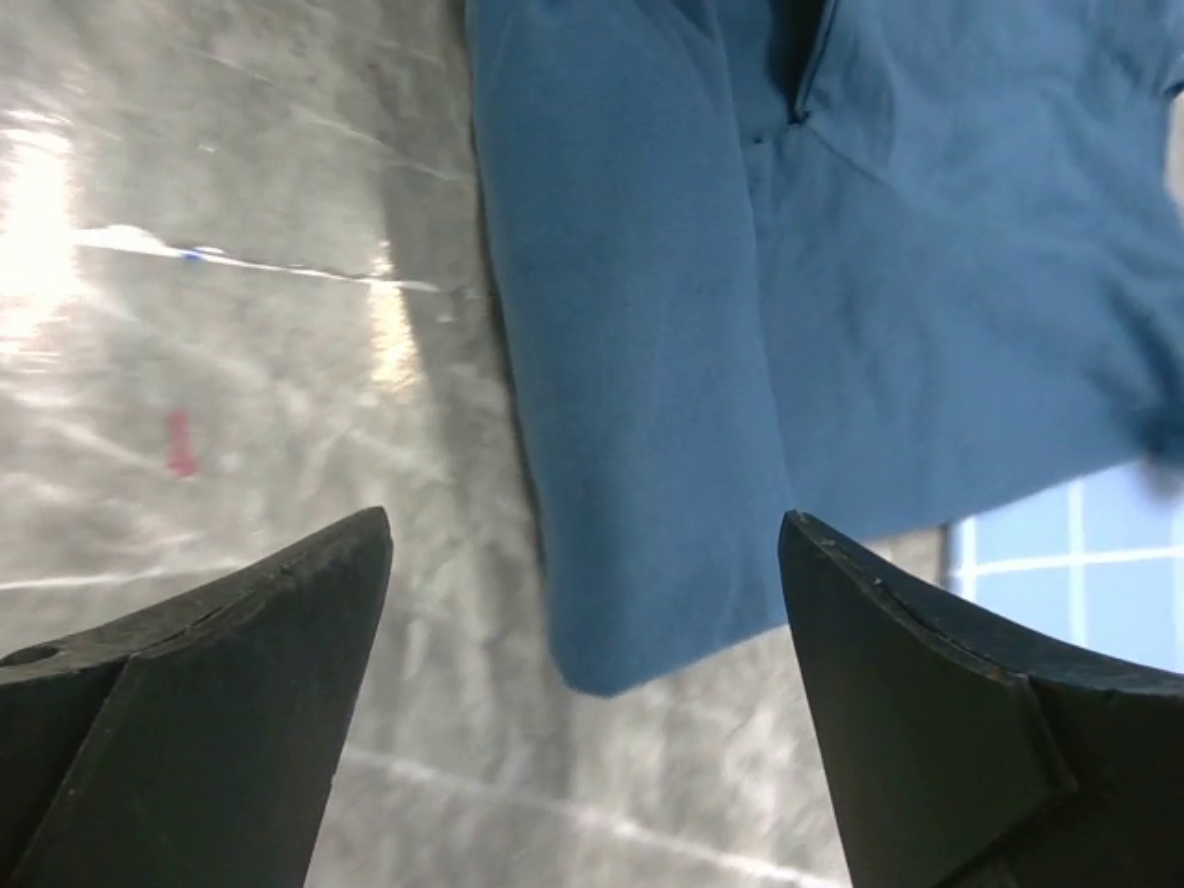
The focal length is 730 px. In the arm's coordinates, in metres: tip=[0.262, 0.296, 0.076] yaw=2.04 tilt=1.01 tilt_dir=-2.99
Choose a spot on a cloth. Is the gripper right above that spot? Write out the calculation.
Cloth: pixel (840, 259)
Going straight down, the gripper lands at: (487, 518)
Offset right in the image ≈ 0.128 m
Offset up in the image ≈ 0.092 m
Image right, in the arm's axes = (cos(yaw), sin(yaw)) = (cos(2.04), sin(2.04)) = (-0.452, 0.892)
Image up, in the arm's axes = (-sin(yaw), cos(yaw)) = (-0.892, -0.452)
Move = offset right × image right + offset up × image up = 0.128 × (-0.452, 0.892) + 0.092 × (-0.892, -0.452) = (-0.140, 0.073) m
Target = tip + move = (0.262, 0.296) + (-0.140, 0.073) = (0.122, 0.369) m
Distance to move = √((-0.140)² + 0.073²) = 0.158 m
Lined up (within 0.02 m)? 0.158 ≥ 0.02, so no
